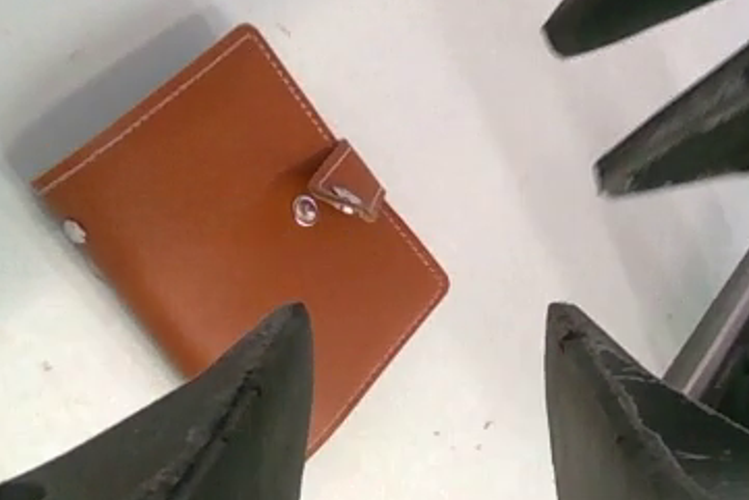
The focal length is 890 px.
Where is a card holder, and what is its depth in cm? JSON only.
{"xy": [227, 214], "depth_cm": 24.2}
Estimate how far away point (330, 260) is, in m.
0.260
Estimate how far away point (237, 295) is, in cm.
24.1
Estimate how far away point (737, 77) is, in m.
0.166
